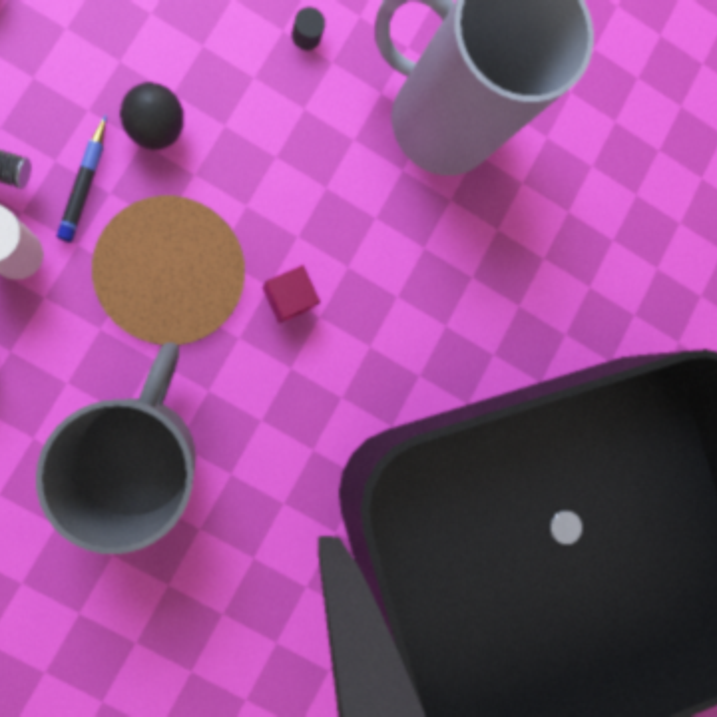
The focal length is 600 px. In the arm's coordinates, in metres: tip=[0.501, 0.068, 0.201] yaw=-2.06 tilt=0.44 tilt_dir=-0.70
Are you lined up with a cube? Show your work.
Cube: pixel (291, 293)
Spot straight below the gripper: (179, 465)
Offset right in the image ≈ 0.070 m
Offset up in the image ≈ 0.107 m
Image right, in the arm's axes = (cos(yaw), sin(yaw)) = (cos(-2.06), sin(-2.06)) = (-0.470, -0.883)
Image up, in the arm's axes = (-sin(yaw), cos(yaw)) = (0.883, -0.470)
Move = offset right · image right + offset up · image up = 0.070 · (-0.470, -0.883) + 0.107 · (0.883, -0.470) = (0.062, -0.112) m
Goal = tip + move = (0.501, 0.068) + (0.062, -0.112) = (0.563, -0.044) m
Length of the move = √(0.062² + (-0.112)²) = 0.128 m
Lined up (within 0.02 m)? 0.128 ≥ 0.02, so no
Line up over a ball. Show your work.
Ball: pixel (152, 116)
Spot straight below the gripper: (179, 465)
Offset right in the image ≈ -0.014 m
Offset up in the image ≈ 0.211 m
Image right, in the arm's axes = (cos(yaw), sin(yaw)) = (cos(-2.06), sin(-2.06)) = (-0.470, -0.883)
Image up, in the arm's axes = (-sin(yaw), cos(yaw)) = (0.883, -0.470)
Move = offset right · image right + offset up · image up = -0.014 · (-0.470, -0.883) + 0.211 · (0.883, -0.470) = (0.193, -0.087) m
Goal = tip + move = (0.501, 0.068) + (0.193, -0.087) = (0.694, -0.019) m
Length of the move = √(0.193² + (-0.087)²) = 0.212 m
Already lined up (within 0.02 m)? 0.212 ≥ 0.02, so no
